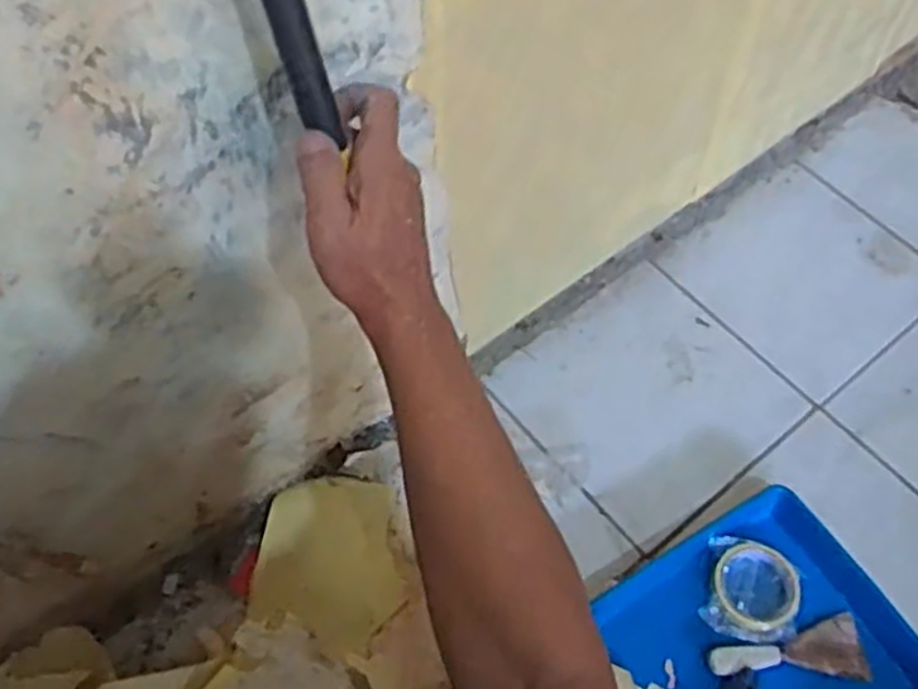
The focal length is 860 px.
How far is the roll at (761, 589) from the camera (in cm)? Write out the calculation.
Edges: (755, 540), (755, 636)
True size: about 10.3 cm
Size in pixels = 636 - 540 = 96 px
Depth = focal length * true size / size in pixels = 860 * 10.3 / 96 = 92.3 cm
